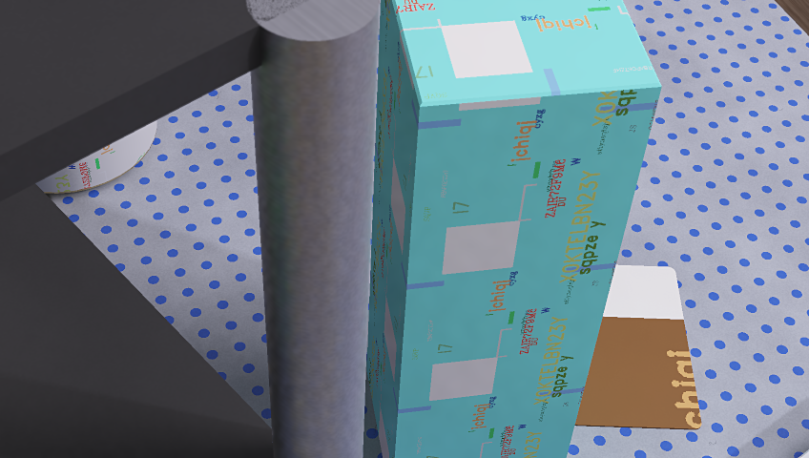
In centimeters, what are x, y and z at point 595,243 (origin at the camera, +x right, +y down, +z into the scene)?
(5.8, 0.5, 38.8)

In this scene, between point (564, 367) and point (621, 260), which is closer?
point (564, 367)

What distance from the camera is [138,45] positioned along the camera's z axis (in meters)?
0.20

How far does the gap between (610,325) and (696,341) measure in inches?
1.47

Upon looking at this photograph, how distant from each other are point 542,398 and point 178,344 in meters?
0.16

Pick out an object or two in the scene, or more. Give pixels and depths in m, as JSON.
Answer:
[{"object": "card", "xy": [641, 357], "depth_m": 0.536}]

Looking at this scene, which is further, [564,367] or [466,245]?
[564,367]

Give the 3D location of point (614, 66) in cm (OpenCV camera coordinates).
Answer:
(5.7, -4.4, 34.6)

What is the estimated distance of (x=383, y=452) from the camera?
1.625 feet

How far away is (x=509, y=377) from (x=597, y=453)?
90mm

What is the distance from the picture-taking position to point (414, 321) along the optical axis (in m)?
0.40

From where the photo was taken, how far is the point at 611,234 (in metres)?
0.39

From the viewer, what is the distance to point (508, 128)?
34.4cm

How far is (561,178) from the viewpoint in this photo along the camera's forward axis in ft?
1.19

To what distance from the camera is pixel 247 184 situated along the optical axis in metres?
0.59

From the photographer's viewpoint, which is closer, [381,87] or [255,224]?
[381,87]

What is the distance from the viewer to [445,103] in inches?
13.15

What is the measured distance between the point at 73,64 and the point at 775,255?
447 mm
